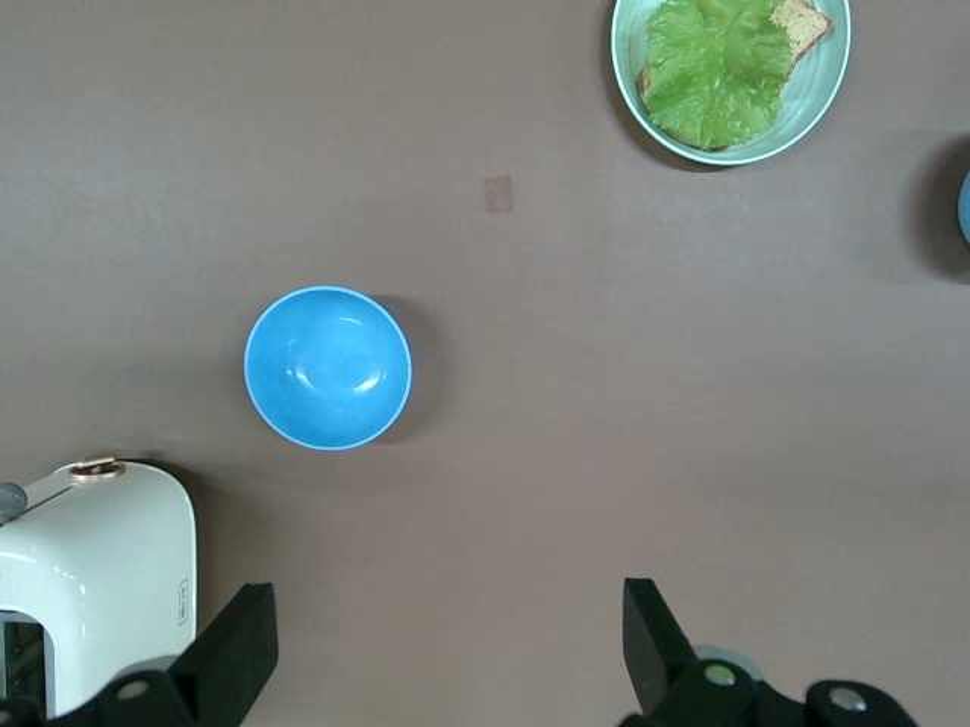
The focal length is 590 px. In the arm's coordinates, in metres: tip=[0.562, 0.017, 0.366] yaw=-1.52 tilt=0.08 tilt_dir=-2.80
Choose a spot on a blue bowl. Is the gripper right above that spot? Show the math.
Blue bowl: pixel (328, 356)
Where the gripper would land: (469, 371)
Error right in the picture ≈ -0.124 m
Error up in the picture ≈ 0.016 m
Picture right, in the arm's axes = (cos(yaw), sin(yaw)) = (cos(-1.52), sin(-1.52)) = (0.051, -0.999)
Picture up, in the arm's axes = (-sin(yaw), cos(yaw)) = (0.999, 0.051)
Move = error right × picture right + error up × picture up = -0.124 × (0.051, -0.999) + 0.016 × (0.999, 0.051) = (0.010, 0.125) m
Target = tip + move = (0.562, 0.017) + (0.010, 0.125) = (0.572, 0.142) m
Distance to move = √(0.010² + 0.125²) = 0.125 m
Lined up (within 0.02 m)? 0.125 ≥ 0.02, so no
